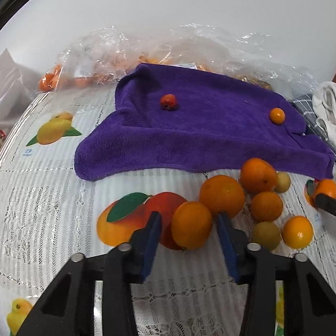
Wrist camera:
the smaller smooth orange located at [191, 225] width across (inches): 1
the smaller smooth orange located at [191, 225] vs the rumpled purple terry towel located at [191, 138] farther: rumpled purple terry towel
camera proximity the small red fruit located at [168, 102] vs the small glossy orange fruit located at [277, 116]: small red fruit
estimated 3D distance, the small red fruit located at [168, 102] to the small glossy orange fruit located at [277, 116] (inches): 8
